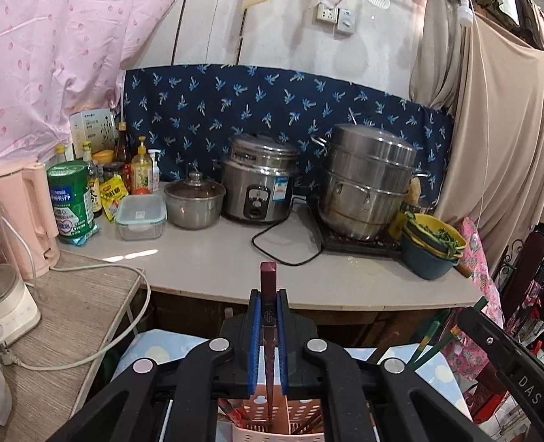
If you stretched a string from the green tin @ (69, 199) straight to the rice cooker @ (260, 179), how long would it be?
53.2 centimetres.
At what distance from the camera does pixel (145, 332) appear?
40.9 centimetres.
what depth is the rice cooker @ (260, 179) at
71.4 centimetres.
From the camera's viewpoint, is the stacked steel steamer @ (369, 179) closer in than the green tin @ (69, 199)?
Nope.
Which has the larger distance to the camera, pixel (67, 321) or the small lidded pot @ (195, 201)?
The small lidded pot @ (195, 201).
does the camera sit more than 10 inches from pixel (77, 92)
Yep.
